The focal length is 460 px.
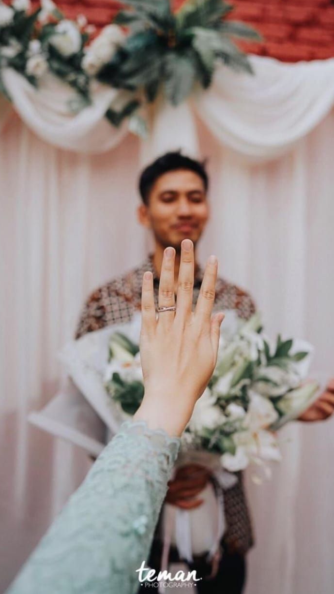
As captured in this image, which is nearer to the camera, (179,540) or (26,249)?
(179,540)

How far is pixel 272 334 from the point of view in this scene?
1776mm

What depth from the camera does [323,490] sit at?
1.77 meters

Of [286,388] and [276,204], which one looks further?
[276,204]

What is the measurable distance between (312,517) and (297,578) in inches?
9.0

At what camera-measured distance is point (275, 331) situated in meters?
1.78

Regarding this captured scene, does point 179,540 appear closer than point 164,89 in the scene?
Yes

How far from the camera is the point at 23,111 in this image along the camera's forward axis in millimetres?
1487

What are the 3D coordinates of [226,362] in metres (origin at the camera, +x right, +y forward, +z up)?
(0.14, 1.06, -0.15)

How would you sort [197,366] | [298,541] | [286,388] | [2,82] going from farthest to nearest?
[298,541]
[2,82]
[286,388]
[197,366]

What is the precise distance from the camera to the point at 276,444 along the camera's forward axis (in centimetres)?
110

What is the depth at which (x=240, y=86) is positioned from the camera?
1.60m

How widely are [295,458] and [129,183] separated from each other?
3.89ft

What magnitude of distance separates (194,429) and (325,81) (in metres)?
1.32

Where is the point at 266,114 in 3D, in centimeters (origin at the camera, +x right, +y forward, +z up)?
(35, 163, 64)

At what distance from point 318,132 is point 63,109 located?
3.20 feet

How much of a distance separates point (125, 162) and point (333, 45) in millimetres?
1022

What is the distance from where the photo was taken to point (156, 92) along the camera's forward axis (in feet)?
5.09

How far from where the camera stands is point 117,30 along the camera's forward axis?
1.51 meters

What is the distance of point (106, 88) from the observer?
5.09 ft

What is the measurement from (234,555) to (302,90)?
1513mm

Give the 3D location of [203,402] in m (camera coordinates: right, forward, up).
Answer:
(0.08, 1.02, -0.23)

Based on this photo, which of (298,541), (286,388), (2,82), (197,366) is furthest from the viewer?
(298,541)
